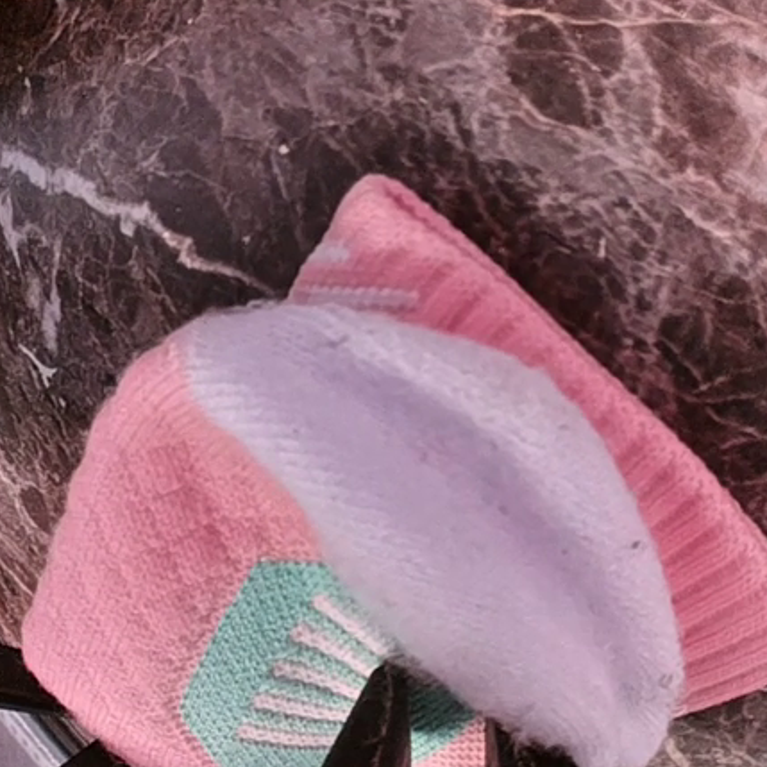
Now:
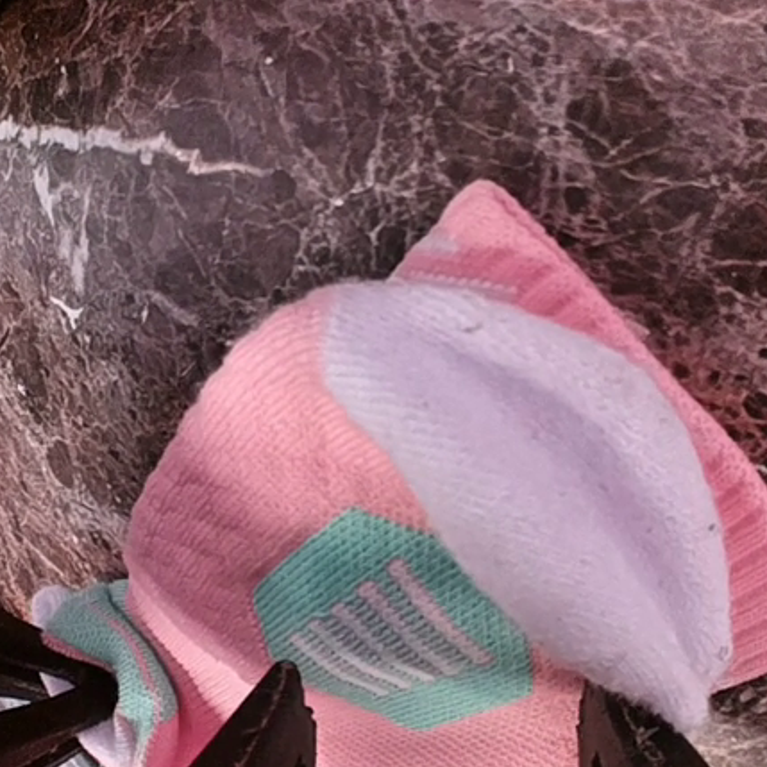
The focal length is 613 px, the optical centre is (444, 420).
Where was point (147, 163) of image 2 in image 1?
[128, 234]
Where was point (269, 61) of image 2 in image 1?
[283, 151]
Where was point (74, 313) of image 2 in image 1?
[46, 371]
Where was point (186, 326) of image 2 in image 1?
hidden
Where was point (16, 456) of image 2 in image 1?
out of view
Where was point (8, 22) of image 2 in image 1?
out of view
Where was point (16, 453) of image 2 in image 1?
out of view
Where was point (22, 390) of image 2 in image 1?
out of view
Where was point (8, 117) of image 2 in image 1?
out of view
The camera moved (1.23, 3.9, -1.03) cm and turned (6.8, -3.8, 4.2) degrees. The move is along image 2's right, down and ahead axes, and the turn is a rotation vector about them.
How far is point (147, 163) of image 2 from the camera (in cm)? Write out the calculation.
Same point in image 1: (128, 234)
Lens distortion: too large to triangulate
Depth by eye ≈ 11.7 cm
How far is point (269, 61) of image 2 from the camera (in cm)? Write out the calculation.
Same point in image 1: (283, 151)
Lens distortion: too large to triangulate
Depth by eye ≈ 9.7 cm
